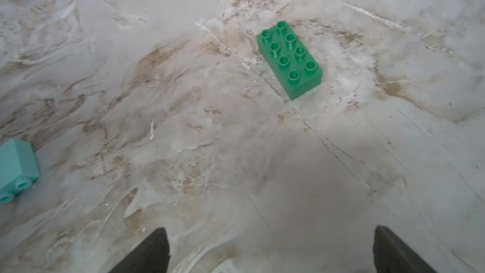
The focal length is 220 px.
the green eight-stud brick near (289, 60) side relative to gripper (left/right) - right
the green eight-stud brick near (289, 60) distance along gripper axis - 12.4 cm
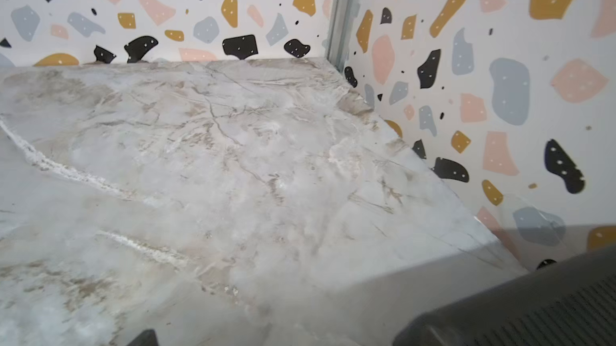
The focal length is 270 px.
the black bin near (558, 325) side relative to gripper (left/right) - right
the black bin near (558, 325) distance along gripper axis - 1.1 cm
